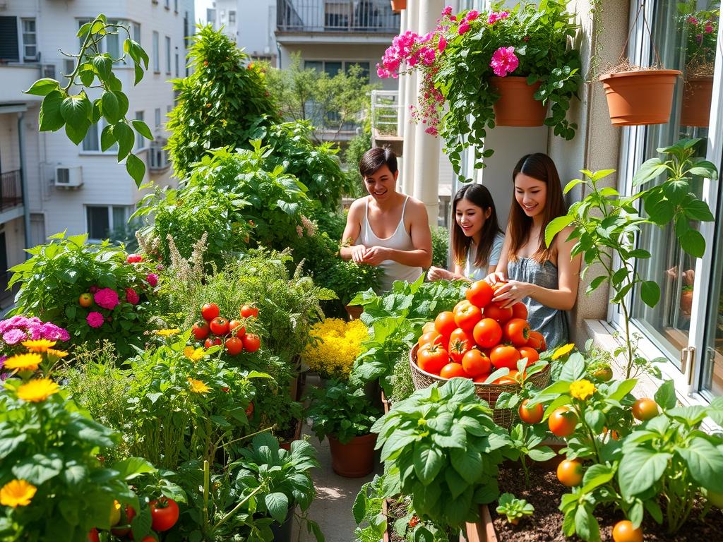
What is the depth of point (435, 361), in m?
2.359
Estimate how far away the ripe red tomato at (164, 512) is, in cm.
196.0
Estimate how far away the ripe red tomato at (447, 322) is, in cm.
245.9
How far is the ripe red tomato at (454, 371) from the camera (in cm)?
225.8
